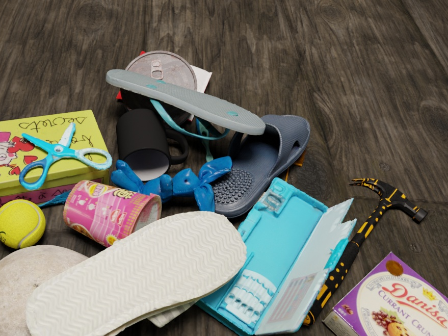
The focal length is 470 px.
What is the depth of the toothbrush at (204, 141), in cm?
80.9
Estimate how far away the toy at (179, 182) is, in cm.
67.7
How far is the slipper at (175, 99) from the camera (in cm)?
73.8
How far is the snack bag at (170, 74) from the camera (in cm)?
86.5
